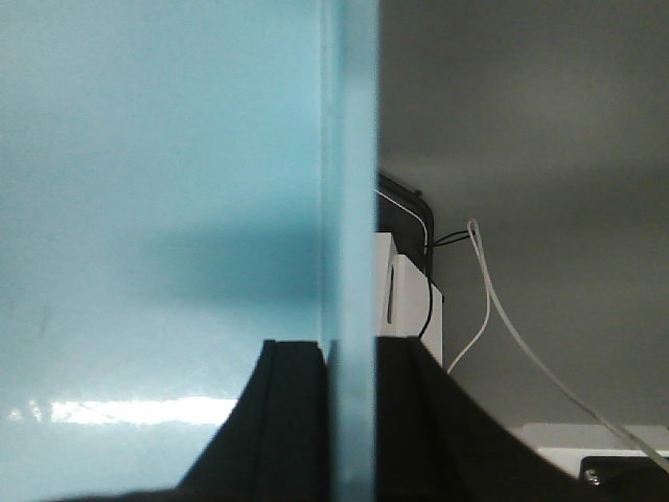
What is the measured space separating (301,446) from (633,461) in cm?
49.4

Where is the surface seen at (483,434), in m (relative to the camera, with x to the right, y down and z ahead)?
(0.022, 0.030, 0.077)

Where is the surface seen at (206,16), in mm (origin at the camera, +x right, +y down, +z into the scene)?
(-41, -71, 169)

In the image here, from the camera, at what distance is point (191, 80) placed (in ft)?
0.54

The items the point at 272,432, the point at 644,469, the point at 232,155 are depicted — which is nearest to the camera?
the point at 272,432

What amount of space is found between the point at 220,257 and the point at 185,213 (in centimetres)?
1.8

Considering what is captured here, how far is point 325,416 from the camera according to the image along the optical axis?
8.8cm

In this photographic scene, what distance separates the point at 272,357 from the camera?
10.2cm

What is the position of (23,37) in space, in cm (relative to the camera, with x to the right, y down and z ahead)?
(-10.0, -6.4, 16.8)

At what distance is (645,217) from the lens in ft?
3.30

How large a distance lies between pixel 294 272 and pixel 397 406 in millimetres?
90

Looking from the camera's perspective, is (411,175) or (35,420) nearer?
(35,420)

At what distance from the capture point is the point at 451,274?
1026 mm

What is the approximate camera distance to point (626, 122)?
983 mm

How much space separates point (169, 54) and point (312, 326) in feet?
0.33

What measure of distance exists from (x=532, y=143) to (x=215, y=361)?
92.5cm

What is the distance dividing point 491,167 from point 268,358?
3.109 feet

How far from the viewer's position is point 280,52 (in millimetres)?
168

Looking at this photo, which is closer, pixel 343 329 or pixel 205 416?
pixel 343 329

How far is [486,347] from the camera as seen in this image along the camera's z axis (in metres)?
1.02

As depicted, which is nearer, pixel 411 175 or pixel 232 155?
pixel 232 155

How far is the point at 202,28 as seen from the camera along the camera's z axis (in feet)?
0.55

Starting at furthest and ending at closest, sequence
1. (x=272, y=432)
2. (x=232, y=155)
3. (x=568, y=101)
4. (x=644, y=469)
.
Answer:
1. (x=568, y=101)
2. (x=644, y=469)
3. (x=232, y=155)
4. (x=272, y=432)
